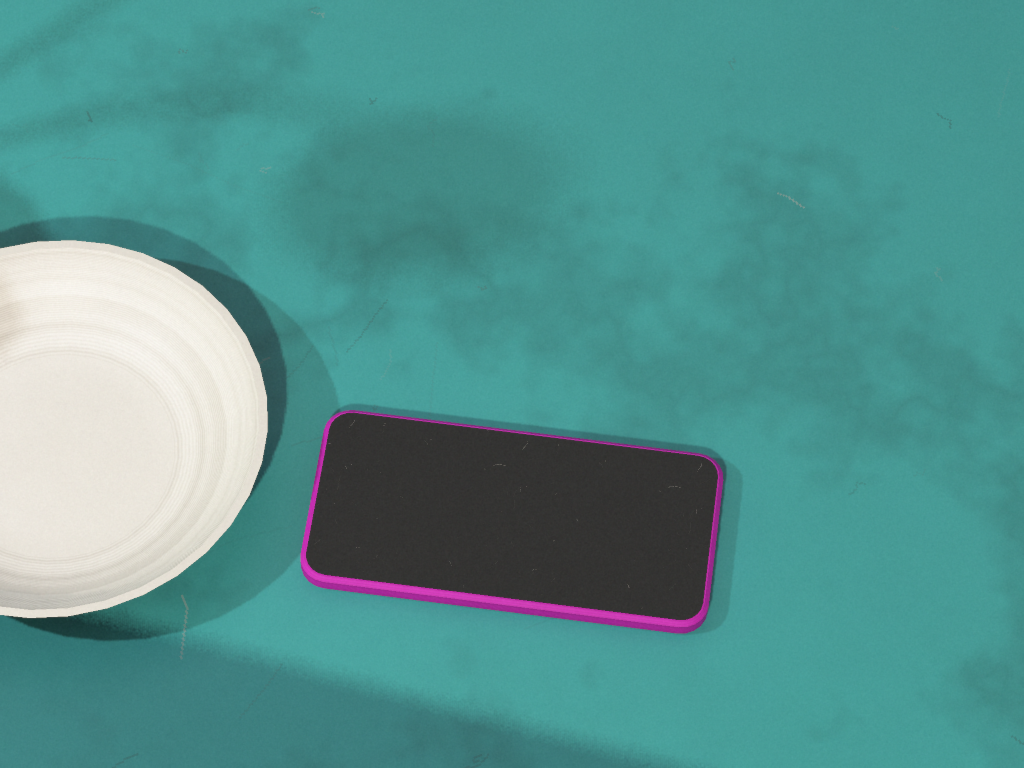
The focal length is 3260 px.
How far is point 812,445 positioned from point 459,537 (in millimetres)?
133

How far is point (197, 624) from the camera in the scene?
1124 millimetres

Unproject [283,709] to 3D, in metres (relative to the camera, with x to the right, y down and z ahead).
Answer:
(-0.078, 0.111, 1.109)

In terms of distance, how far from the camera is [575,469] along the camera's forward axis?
3.764 ft

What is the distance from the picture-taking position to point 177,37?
1.248 m

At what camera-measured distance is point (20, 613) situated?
43.13 inches

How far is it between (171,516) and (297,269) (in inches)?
4.47

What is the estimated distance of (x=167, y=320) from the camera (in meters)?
1.167

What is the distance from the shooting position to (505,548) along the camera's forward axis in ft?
3.712

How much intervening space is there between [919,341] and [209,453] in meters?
0.260

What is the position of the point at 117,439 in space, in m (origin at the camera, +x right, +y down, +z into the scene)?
(-0.140, 0.020, 1.155)

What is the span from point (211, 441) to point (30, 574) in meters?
0.079

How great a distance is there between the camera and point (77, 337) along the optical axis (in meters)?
1.173

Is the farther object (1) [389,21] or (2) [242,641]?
(1) [389,21]

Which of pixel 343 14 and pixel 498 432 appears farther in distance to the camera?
pixel 343 14

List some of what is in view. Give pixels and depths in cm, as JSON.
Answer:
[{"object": "phone", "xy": [513, 521], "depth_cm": 113.7}]

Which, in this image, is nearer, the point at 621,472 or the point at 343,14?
the point at 621,472

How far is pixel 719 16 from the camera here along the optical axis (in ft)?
4.121
